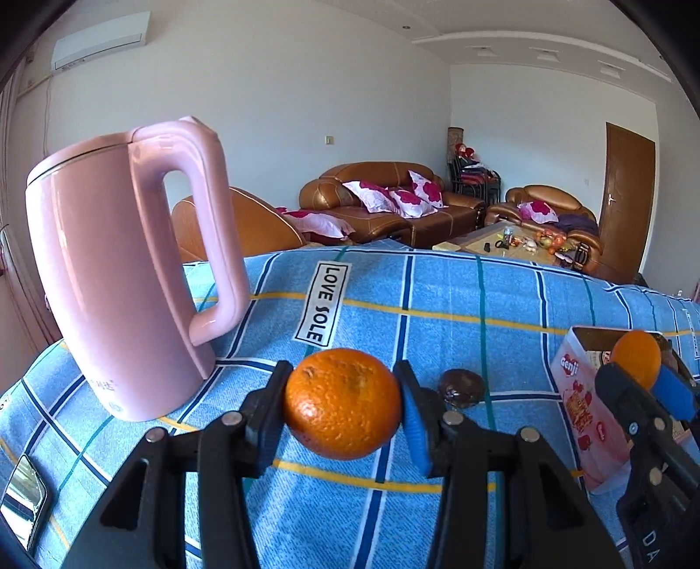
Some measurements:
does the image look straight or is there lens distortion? There's strong fisheye distortion, with dark curved corners at the edges of the frame.
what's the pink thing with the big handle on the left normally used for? boiling water
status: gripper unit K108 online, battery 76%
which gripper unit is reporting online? The unit online is K108.
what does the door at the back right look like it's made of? It looks like brown wood.
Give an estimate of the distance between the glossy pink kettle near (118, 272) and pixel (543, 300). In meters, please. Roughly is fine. About 0.37 metres.
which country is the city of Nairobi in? Nairobi is in Kenya.
